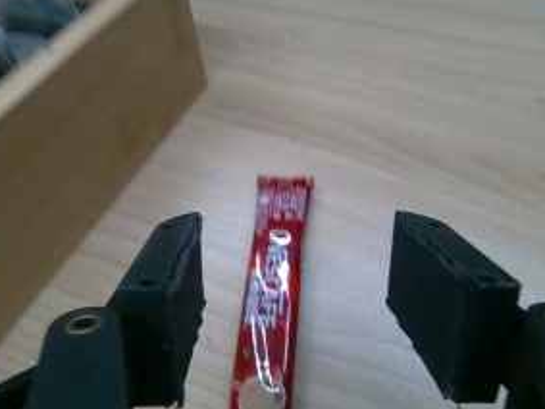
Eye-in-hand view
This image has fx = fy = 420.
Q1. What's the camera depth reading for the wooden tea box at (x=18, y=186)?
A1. Around 6.1 in.

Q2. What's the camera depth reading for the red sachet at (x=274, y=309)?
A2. Around 6.2 in.

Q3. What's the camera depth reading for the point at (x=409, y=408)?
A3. Around 5.8 in.

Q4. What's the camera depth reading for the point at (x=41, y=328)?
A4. Around 6.7 in.

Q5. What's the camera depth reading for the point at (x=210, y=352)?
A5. Around 6.4 in.

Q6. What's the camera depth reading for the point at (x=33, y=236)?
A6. Around 6.6 in.

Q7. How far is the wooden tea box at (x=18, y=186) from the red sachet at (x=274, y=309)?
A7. Around 4.2 in.

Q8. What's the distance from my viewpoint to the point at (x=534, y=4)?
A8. Around 11.3 in.

